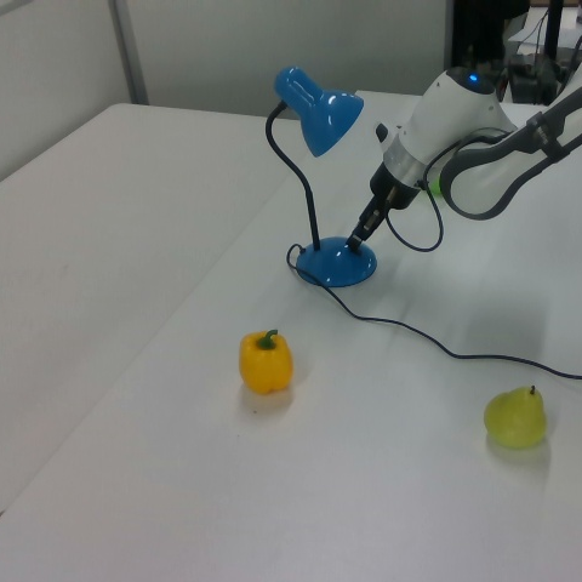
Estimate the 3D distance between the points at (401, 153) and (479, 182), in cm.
15.9
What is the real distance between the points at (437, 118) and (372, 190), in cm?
17.0
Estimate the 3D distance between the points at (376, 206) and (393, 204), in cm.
2.8
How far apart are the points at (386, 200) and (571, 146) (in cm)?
31.0
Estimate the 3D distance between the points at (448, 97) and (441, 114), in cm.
2.5
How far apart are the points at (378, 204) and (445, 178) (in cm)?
17.0
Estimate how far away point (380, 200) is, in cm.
114.6
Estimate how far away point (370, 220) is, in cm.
115.9
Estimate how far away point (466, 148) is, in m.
1.01
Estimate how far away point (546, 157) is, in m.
0.94
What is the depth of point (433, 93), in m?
1.03
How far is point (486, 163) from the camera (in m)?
0.97
